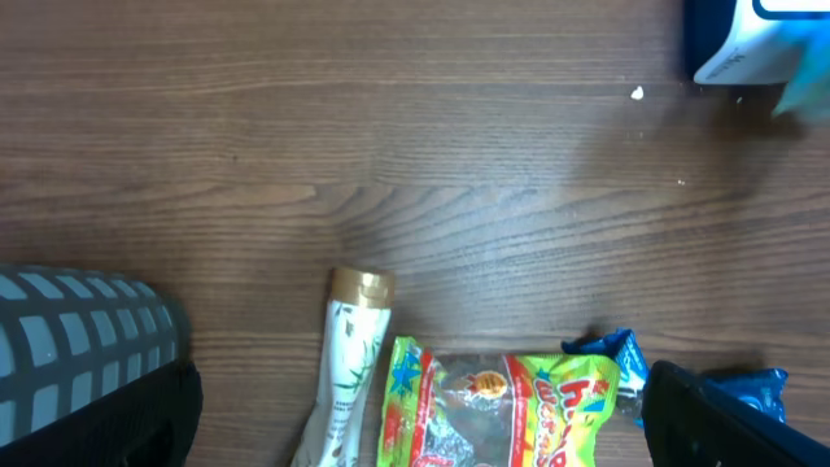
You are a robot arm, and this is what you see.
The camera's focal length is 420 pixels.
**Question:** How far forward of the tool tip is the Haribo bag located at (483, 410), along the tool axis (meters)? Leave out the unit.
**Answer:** 0.148

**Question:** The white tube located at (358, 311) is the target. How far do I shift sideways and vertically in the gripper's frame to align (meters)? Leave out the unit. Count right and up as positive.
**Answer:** [-0.042, -0.109]

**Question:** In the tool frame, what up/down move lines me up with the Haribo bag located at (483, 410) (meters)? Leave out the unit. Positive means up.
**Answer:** -0.178

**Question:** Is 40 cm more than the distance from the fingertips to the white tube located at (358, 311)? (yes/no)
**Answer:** Yes

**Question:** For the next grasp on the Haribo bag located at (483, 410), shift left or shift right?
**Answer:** right

